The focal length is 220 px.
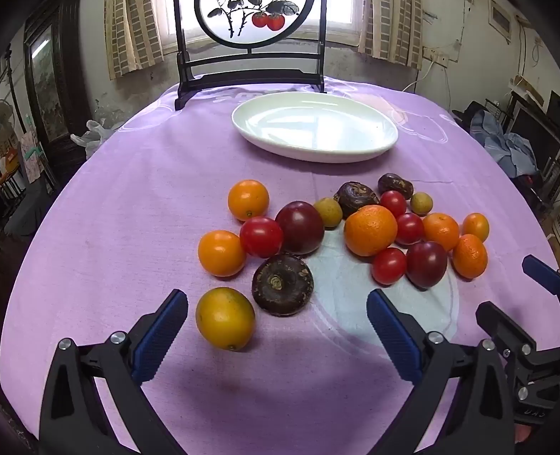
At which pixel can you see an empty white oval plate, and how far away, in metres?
(351, 153), 0.218 metres

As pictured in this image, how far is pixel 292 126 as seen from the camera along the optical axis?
1.056ft

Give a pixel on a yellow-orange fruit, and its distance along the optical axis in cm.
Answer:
(224, 317), 11.2 cm

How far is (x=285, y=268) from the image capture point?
5.67 inches

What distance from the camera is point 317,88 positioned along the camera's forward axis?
0.449 metres

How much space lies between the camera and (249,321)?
11.9cm

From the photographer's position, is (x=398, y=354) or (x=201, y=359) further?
(x=201, y=359)

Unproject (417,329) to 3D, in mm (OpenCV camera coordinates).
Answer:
(58, 42, 71)

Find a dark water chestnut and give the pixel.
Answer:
(282,284)

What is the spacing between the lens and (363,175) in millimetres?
250

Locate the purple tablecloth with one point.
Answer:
[137, 195]

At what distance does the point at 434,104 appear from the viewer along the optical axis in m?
0.496

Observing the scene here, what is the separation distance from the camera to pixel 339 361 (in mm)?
123

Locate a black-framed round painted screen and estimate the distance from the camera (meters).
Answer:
(250, 50), 0.389 meters

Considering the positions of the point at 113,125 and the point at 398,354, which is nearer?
the point at 398,354

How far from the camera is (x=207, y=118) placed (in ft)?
1.150

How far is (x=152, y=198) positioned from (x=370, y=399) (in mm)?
281

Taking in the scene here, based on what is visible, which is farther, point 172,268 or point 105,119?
point 105,119

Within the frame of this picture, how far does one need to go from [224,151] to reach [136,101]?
1211mm

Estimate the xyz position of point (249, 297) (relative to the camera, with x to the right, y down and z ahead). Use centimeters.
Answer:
(-2.2, 5.2, 15.5)

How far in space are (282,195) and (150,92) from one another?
1264 millimetres
